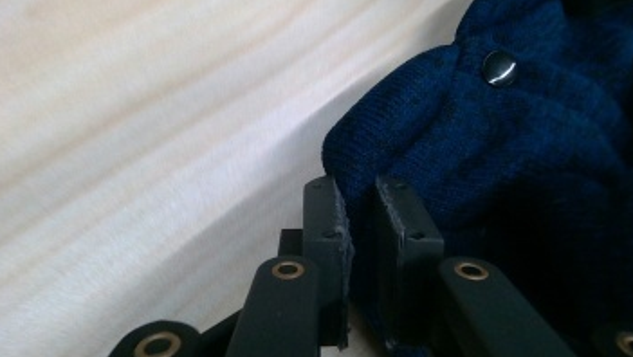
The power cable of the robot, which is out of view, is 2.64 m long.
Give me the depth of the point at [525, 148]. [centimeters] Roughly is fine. approximately 11 cm
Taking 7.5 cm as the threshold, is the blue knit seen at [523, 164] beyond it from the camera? yes
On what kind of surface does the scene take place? A pale wood-grain surface
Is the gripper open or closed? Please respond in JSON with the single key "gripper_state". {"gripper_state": "open"}
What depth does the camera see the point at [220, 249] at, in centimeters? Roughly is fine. approximately 12 cm
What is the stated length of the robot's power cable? The robot's power cable is 2.64 m long.
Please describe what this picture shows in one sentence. The picture shows the two dark jaws of a gripper at a piece of dark blue knit fabric with a shiny metal snap button, lying on a pale wood-grain surface.
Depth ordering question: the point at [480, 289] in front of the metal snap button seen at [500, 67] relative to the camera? yes
